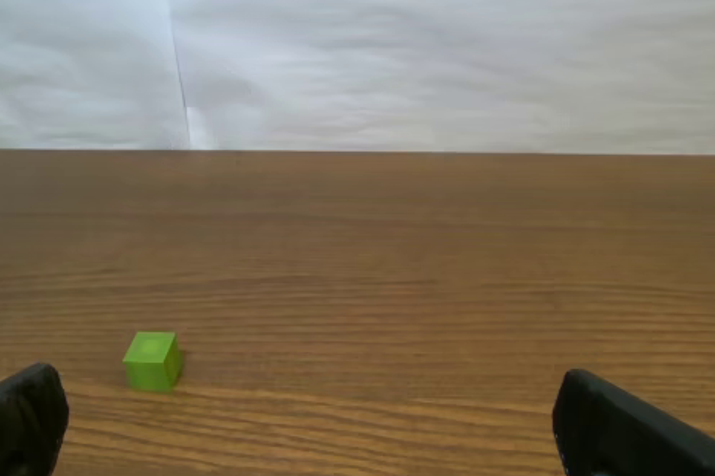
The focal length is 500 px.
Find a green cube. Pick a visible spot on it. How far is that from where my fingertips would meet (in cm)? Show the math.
Where the fingertips would meet: at (308, 395), depth: about 9.9 cm
Green cube: at (152, 360), depth: about 31.0 cm
Forward = object depth - fingertip depth = 31.0 - 9.9 = 21.1 cm
Right of the fingertips: about -9.6 cm
Down from the fingertips: about 4.3 cm
Straight-line distance = sqrt(forward^2 + right^2 + down^2) = sqrt(21.1^2 + (-9.6)^2 + 4.3^2) = 23.6 cm
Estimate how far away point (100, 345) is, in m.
0.356
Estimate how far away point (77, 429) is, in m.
0.294
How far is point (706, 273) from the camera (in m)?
0.399
